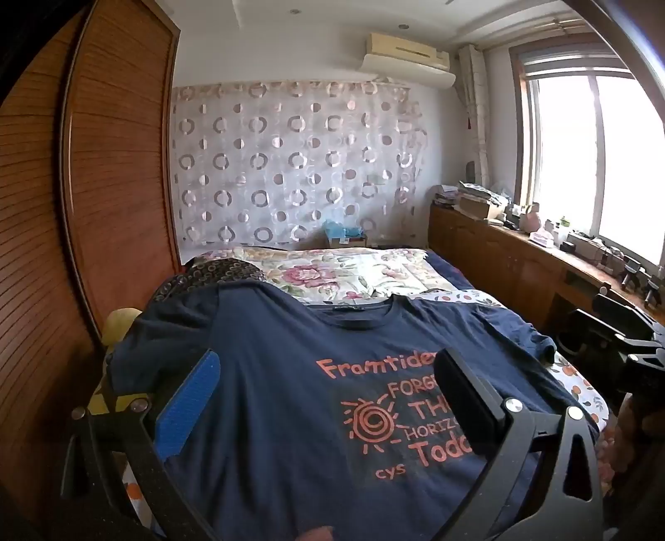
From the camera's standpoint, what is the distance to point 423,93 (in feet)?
5.527

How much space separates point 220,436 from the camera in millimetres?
205

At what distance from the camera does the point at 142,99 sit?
62.5 cm

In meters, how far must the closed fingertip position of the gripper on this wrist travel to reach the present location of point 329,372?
0.198

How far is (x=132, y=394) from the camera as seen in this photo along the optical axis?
19.2cm

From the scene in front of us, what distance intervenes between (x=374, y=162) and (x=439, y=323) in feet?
5.971

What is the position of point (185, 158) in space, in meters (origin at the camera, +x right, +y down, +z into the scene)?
(-1.117, -0.975, 1.656)

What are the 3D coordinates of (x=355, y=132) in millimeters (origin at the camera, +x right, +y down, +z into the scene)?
(232, -1177, 1781)

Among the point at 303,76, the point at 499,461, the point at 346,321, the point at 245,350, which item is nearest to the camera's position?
the point at 499,461

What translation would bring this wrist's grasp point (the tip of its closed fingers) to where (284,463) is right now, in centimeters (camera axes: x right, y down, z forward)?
(-3.9, 13.3, 6.5)

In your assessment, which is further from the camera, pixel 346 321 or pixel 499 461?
pixel 346 321

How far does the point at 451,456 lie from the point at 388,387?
0.119 m

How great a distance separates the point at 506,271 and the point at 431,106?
1.534 meters

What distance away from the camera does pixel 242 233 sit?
1.976 m

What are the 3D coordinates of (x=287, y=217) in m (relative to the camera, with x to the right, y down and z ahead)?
(-0.304, -0.511, 1.987)

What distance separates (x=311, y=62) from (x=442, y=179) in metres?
1.523

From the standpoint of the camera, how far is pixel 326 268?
122.3 cm

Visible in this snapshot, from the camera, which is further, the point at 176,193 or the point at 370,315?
the point at 176,193

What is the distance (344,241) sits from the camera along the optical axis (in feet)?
6.266

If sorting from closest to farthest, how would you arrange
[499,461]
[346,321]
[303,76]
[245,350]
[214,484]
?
[499,461] < [214,484] < [245,350] < [346,321] < [303,76]

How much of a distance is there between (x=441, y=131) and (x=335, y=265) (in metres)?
1.696

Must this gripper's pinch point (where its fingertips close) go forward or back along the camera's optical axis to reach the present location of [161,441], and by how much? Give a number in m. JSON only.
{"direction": "back", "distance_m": 0.076}

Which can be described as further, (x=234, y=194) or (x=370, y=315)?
(x=234, y=194)

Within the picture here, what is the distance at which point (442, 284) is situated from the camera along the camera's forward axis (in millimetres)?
1117

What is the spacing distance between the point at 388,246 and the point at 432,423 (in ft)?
6.561

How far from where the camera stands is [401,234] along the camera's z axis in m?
2.172

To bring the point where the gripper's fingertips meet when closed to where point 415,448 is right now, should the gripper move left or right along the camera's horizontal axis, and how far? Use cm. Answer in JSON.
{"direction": "right", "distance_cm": 9.1}
